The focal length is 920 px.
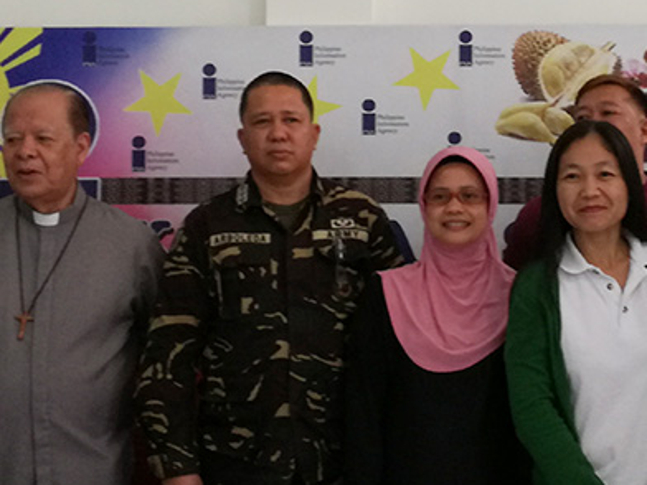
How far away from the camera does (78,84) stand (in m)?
3.05

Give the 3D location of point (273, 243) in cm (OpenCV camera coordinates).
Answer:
(-12, 0, 235)

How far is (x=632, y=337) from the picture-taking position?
1.90m

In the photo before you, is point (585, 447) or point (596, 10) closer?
point (585, 447)

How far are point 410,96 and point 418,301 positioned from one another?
984 mm

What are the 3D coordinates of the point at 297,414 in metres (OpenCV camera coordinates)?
(-0.06, 0.41, 2.25)

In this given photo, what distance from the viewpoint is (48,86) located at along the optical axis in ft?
8.32

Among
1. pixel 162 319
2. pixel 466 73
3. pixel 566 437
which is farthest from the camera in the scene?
pixel 466 73

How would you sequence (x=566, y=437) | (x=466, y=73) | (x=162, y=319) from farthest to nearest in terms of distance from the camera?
(x=466, y=73)
(x=162, y=319)
(x=566, y=437)

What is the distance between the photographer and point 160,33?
3037mm

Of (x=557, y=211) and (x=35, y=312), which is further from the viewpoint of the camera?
(x=35, y=312)

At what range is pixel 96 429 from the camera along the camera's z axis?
238 cm

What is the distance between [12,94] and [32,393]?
112 cm

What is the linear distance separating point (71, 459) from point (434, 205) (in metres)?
1.10

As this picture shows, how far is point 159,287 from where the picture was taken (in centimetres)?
239

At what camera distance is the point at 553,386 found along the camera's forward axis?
1925 mm

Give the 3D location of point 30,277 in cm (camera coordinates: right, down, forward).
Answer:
(-75, 9, 245)

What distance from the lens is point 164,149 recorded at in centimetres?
302

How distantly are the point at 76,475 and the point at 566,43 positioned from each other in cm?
192

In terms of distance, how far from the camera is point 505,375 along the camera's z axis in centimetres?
207

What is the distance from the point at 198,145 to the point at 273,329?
0.94m

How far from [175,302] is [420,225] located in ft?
3.13

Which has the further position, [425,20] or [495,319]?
[425,20]
